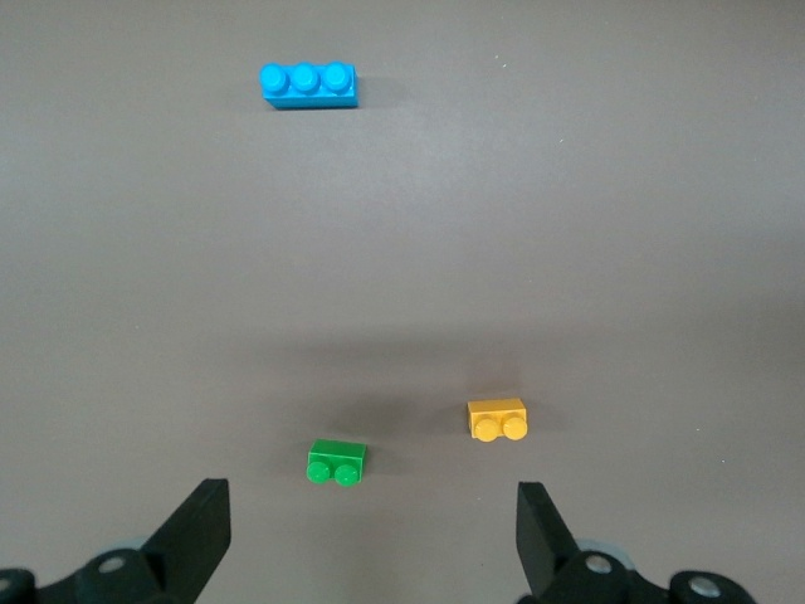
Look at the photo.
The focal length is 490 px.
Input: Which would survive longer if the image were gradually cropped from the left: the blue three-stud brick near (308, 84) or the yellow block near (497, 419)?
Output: the yellow block
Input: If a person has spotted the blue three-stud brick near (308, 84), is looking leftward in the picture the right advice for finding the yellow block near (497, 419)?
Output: no
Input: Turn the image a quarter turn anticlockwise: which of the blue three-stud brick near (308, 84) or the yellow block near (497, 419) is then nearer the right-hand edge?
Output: the yellow block
